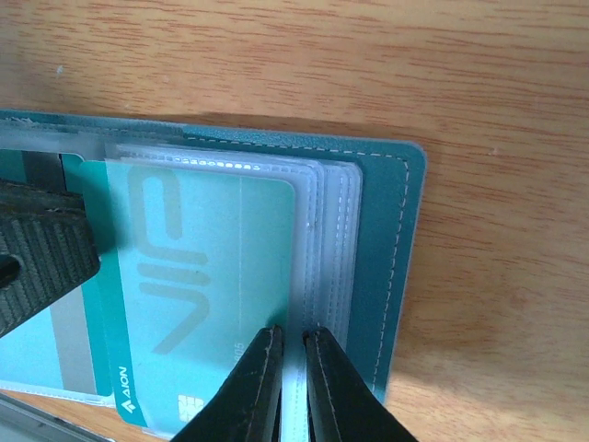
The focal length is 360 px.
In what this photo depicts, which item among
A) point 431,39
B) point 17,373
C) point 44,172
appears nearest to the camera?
point 431,39

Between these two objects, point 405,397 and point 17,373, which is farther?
point 17,373

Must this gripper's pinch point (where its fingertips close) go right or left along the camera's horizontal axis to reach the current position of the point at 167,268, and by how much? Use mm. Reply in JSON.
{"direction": "left", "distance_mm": 33}

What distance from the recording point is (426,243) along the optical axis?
87mm

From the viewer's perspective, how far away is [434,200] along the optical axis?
3.29 inches

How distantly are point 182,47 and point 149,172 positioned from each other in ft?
0.107

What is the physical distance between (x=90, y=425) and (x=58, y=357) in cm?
5.4

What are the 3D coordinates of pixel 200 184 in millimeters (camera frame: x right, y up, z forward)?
(-21, 8, 85)

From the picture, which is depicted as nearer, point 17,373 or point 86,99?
point 86,99

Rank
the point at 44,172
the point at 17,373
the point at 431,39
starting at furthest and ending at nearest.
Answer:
the point at 17,373, the point at 44,172, the point at 431,39

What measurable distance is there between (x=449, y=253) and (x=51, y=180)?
0.109 m

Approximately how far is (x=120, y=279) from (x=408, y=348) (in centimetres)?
8.0

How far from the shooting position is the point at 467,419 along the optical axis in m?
0.098

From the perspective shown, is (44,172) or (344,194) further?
(44,172)

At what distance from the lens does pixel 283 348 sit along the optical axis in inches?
3.64

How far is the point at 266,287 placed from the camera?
0.294 feet

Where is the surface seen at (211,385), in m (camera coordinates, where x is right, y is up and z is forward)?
(-0.023, -0.048, 0.103)

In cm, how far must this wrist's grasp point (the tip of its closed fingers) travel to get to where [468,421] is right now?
5.3

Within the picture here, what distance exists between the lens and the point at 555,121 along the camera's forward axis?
0.072 meters

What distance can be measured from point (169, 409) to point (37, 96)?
0.102 meters

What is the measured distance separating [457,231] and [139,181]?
7.7 centimetres

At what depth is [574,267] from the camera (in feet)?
0.261

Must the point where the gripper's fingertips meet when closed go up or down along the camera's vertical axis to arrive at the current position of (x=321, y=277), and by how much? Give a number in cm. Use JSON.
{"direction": "up", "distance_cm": 2.0}

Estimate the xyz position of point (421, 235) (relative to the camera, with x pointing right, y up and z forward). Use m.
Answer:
(0.031, -0.004, 0.087)

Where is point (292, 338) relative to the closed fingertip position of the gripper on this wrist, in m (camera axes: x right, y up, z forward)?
(-0.001, 0.003, -0.002)

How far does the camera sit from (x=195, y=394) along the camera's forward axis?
0.346 ft

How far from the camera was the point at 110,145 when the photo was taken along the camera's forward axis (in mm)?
91
